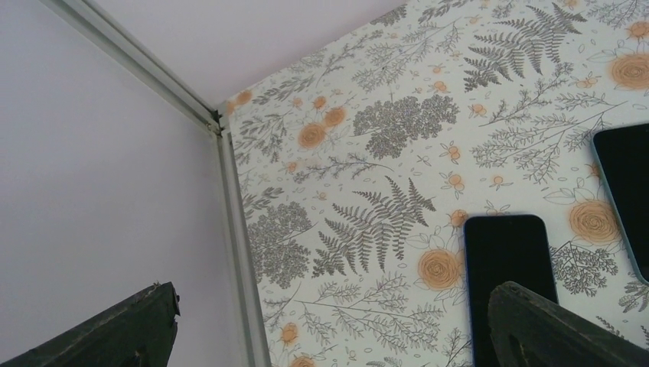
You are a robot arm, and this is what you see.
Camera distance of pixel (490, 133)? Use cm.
36.9
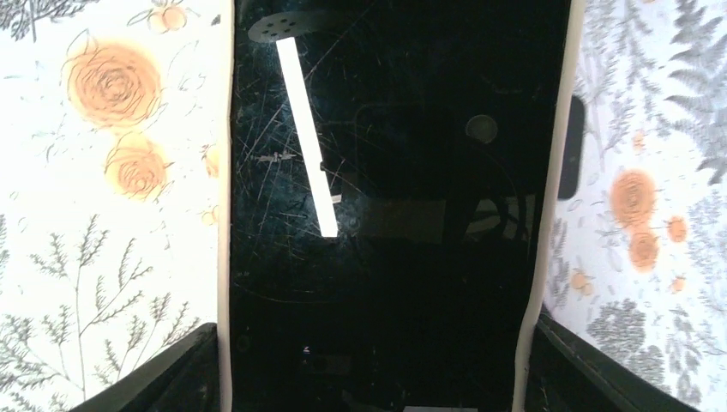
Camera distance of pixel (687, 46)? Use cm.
28.5
